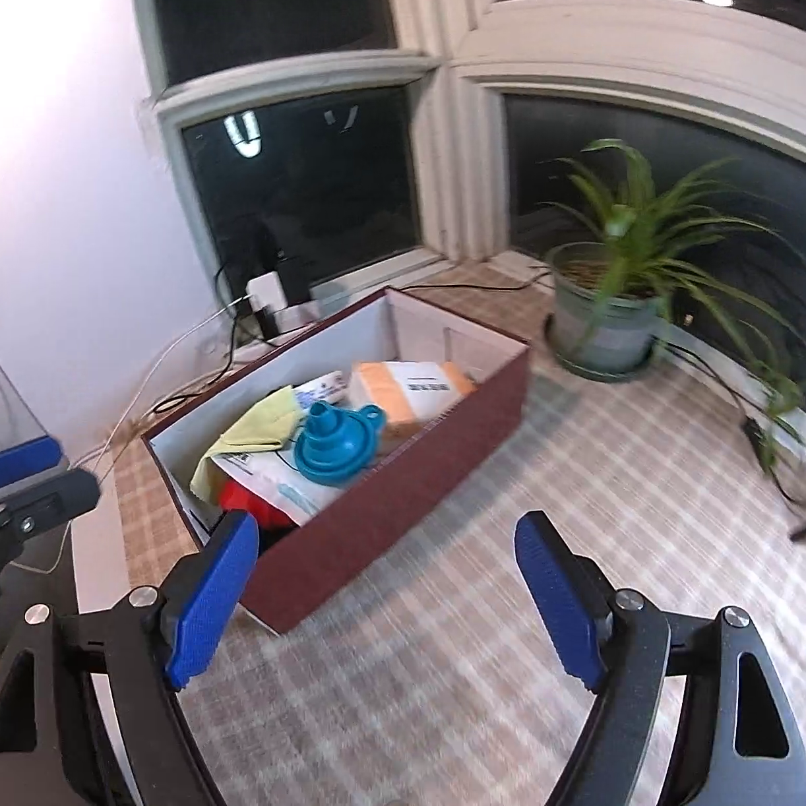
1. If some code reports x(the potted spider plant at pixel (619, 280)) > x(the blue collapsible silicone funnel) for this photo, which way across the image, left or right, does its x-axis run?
Right.
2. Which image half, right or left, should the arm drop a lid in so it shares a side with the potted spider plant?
Right.
